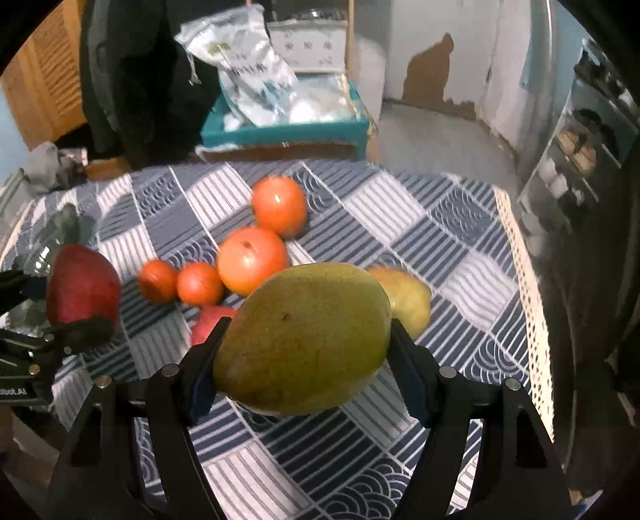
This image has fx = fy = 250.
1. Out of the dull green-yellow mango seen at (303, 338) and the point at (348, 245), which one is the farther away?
the point at (348, 245)
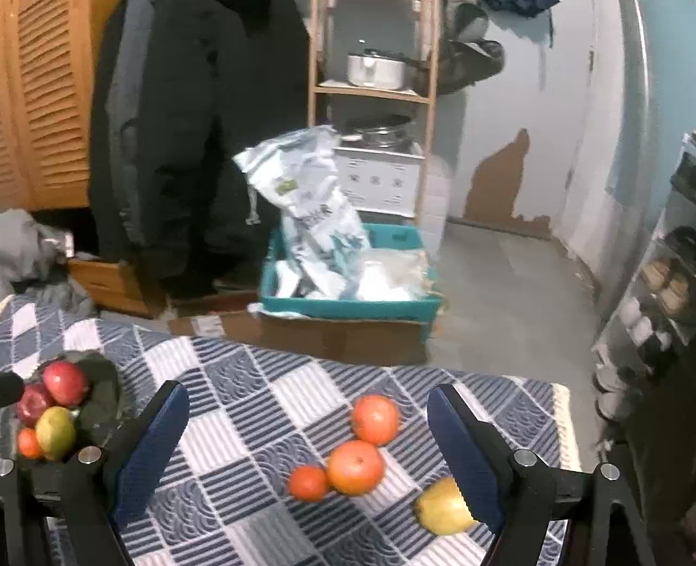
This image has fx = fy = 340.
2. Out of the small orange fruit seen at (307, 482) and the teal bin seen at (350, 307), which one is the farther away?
the teal bin
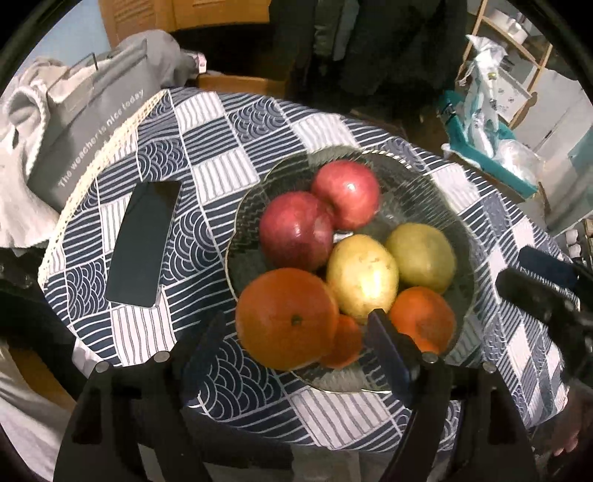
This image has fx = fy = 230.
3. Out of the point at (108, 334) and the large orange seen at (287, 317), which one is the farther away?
the point at (108, 334)
